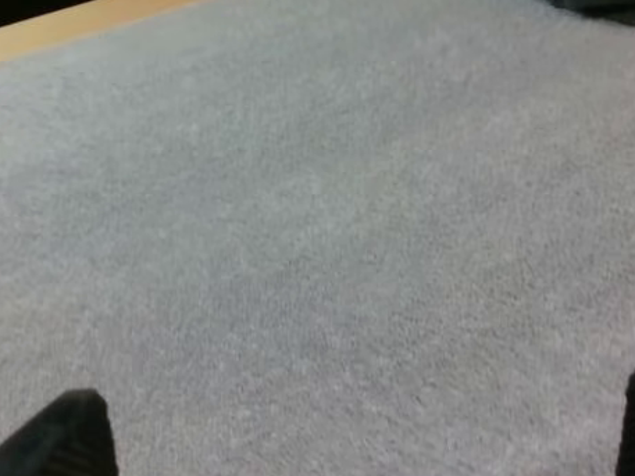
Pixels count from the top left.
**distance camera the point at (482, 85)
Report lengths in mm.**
551 mm.

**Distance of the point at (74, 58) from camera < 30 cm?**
Nope.

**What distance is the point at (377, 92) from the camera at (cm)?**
55.6 cm.

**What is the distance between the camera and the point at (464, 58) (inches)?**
22.6 in.

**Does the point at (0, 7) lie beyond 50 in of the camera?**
Nope.

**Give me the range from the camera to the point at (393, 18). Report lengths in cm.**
61.9 cm.

